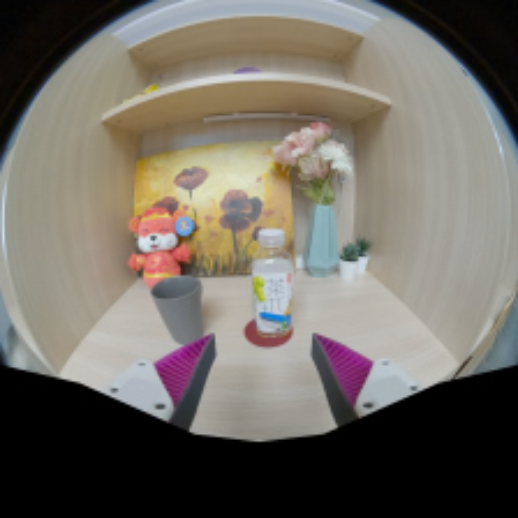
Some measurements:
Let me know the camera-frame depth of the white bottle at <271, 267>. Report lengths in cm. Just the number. 28.7
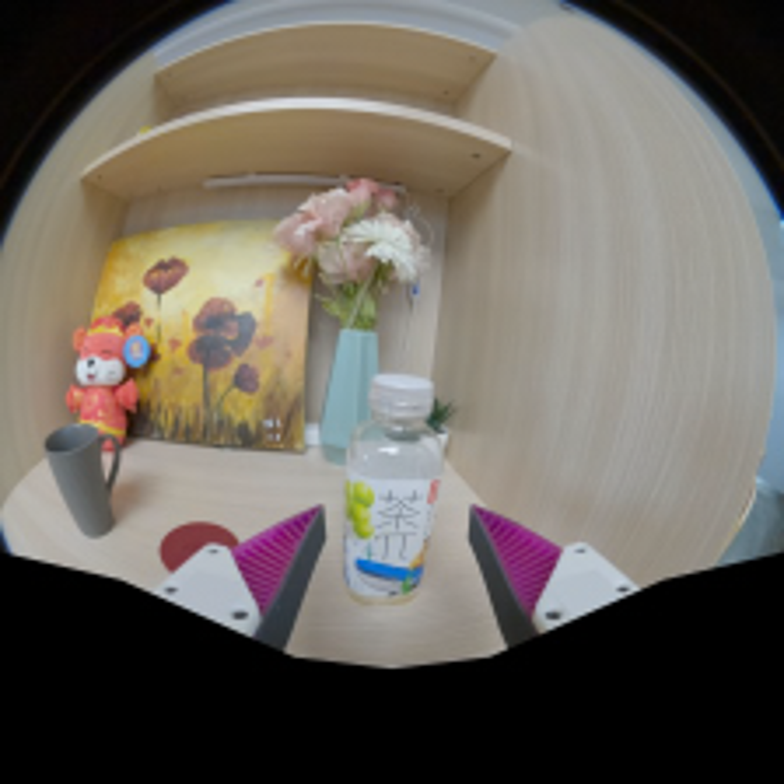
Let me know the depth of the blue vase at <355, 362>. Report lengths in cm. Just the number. 41.7
